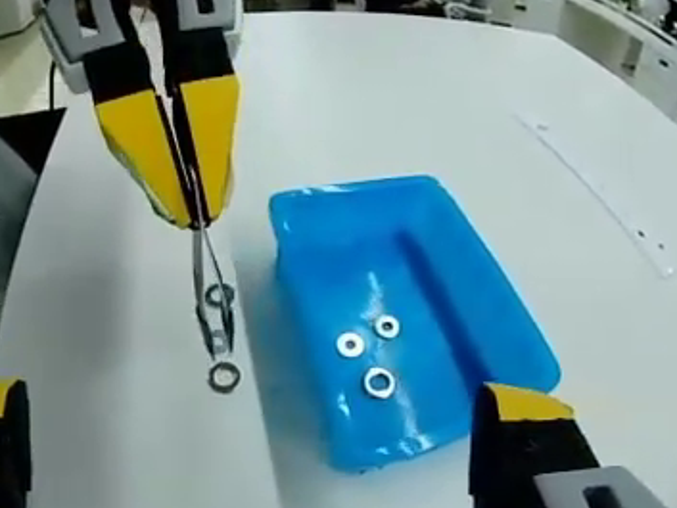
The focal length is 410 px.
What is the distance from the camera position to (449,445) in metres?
0.21

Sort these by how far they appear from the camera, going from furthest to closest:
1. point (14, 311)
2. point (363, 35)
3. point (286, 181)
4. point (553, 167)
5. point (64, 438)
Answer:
point (363, 35)
point (553, 167)
point (286, 181)
point (14, 311)
point (64, 438)

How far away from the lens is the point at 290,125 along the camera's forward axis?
0.40 meters

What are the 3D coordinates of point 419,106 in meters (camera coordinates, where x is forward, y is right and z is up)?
(0.470, 0.104, 0.177)

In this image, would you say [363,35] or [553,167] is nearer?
[553,167]

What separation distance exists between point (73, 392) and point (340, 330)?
0.538ft

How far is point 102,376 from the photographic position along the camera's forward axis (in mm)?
198

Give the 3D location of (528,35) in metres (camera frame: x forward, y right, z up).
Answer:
(0.869, 0.528, 0.538)

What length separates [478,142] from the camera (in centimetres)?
43.1

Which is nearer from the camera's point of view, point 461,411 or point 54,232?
point 461,411

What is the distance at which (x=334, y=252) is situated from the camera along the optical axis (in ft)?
0.94

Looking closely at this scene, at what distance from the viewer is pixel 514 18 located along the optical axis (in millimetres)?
2958

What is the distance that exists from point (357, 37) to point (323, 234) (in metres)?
0.51

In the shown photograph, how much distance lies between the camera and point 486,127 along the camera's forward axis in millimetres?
460

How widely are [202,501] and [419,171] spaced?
0.32 meters

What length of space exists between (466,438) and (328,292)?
0.13m

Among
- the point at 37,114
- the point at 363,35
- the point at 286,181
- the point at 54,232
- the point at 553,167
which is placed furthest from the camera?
the point at 37,114

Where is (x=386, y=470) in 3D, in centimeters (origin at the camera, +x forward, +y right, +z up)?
(19.5, 3.0, -11.5)

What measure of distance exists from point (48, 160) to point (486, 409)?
409 millimetres

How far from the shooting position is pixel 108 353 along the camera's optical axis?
0.21m

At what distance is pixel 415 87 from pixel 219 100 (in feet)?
1.47

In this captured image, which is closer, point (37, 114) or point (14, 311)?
point (14, 311)

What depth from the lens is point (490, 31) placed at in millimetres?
810
